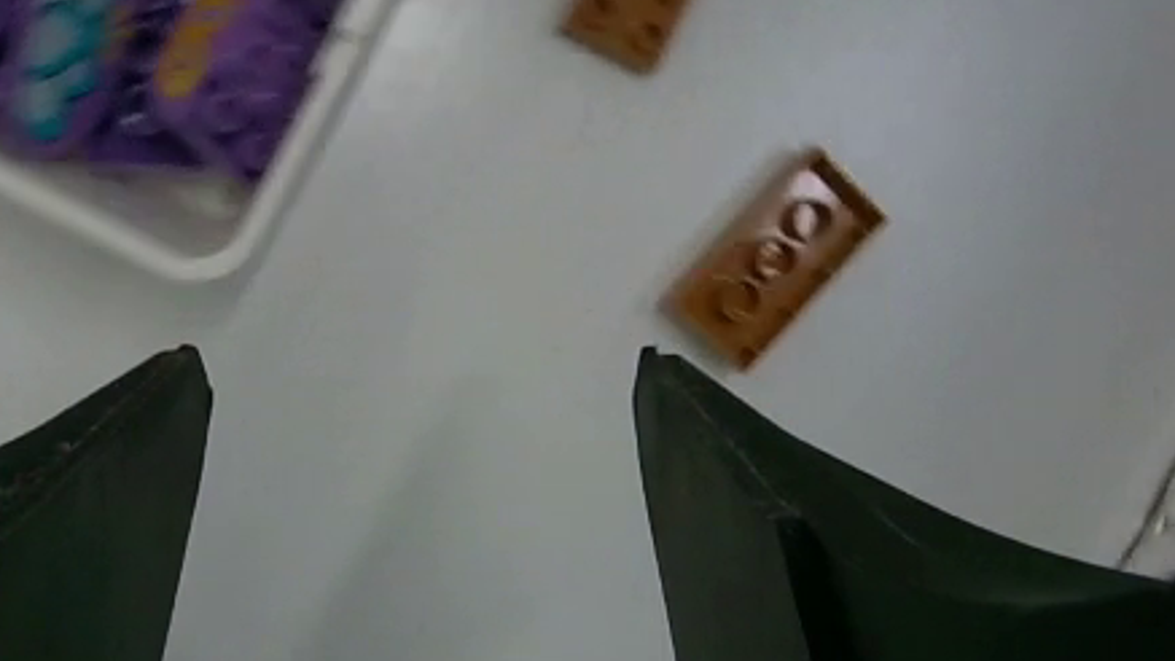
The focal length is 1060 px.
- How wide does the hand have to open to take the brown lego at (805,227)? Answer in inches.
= 1.3
